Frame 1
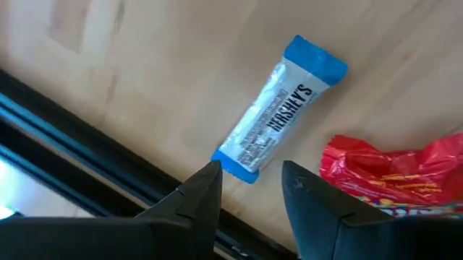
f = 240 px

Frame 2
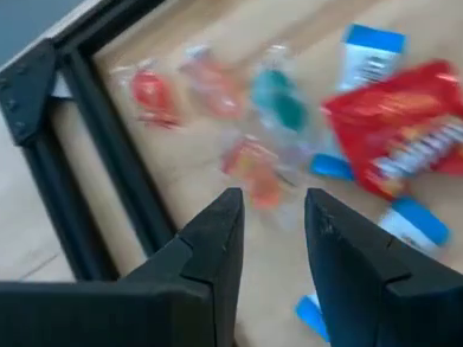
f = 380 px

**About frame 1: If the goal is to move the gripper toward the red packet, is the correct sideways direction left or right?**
right

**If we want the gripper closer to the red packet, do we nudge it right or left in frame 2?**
right

